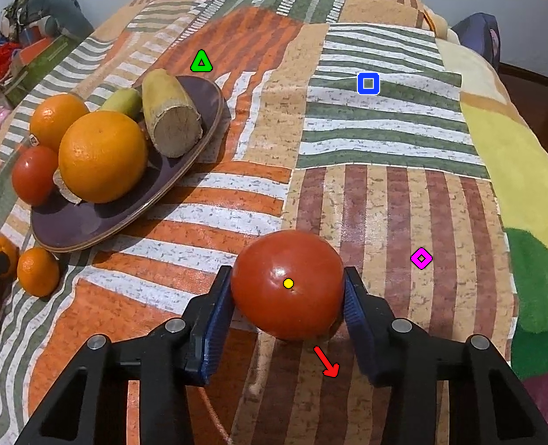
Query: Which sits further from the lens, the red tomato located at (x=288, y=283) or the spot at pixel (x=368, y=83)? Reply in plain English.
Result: When the spot at pixel (x=368, y=83) and the red tomato located at (x=288, y=283) are compared by camera distance, the farther is the spot at pixel (x=368, y=83).
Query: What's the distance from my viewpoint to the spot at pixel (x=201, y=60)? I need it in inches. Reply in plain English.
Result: The estimated depth of the spot at pixel (x=201, y=60) from the camera is 9.9 inches.
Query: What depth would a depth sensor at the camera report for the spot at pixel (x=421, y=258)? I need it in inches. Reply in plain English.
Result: The distance between the lens and the spot at pixel (x=421, y=258) is 4.6 inches.
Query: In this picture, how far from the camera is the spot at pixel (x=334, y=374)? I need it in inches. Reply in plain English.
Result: The spot at pixel (x=334, y=374) appears at a camera distance of 4.0 inches.
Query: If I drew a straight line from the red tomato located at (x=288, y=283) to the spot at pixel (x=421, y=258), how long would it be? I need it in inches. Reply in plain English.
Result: The straight-line distance between the red tomato located at (x=288, y=283) and the spot at pixel (x=421, y=258) is 2.8 inches.
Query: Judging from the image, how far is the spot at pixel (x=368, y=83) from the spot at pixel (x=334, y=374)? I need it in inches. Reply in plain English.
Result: A straight line from the spot at pixel (x=368, y=83) to the spot at pixel (x=334, y=374) would be 7.4 inches long.
